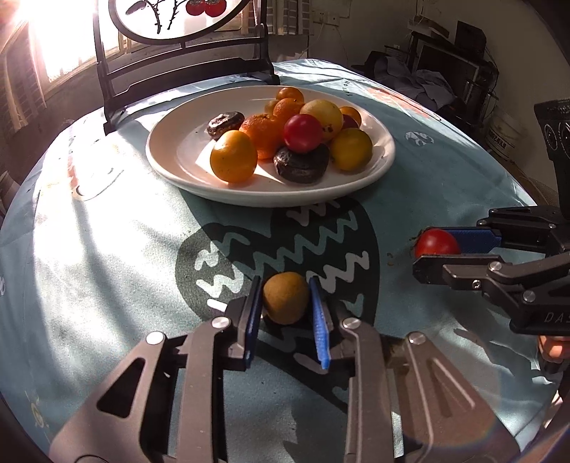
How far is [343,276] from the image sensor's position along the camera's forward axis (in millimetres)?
137

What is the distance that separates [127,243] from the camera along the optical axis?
0.139 m

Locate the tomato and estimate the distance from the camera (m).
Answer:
(436, 242), 0.101 m

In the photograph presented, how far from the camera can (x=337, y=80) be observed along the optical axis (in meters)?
0.404

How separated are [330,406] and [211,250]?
12.2 cm

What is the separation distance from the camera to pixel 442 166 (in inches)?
8.50

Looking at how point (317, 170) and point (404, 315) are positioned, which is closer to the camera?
point (404, 315)

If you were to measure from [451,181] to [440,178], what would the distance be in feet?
0.057

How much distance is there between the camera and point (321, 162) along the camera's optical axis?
0.548ft

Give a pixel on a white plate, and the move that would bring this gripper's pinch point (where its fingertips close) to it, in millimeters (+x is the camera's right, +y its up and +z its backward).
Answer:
[185,157], offset (-98, 103, -63)

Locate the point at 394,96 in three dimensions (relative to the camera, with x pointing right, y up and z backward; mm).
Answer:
(234, 277, -366)

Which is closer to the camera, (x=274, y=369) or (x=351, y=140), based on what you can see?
(x=274, y=369)

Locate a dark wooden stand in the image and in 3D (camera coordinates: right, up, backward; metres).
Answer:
(185, 68), at (-0.202, 0.322, -0.327)

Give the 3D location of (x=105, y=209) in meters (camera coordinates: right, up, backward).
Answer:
(-0.174, 0.016, -0.160)

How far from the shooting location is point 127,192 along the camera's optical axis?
0.174 metres

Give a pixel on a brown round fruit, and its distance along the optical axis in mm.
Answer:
(286,297), 105 mm

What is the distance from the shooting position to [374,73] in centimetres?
87.0

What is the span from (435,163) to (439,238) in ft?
0.585

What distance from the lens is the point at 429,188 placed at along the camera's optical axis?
0.639ft

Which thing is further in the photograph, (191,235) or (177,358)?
(191,235)

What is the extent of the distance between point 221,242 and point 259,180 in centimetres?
6.4
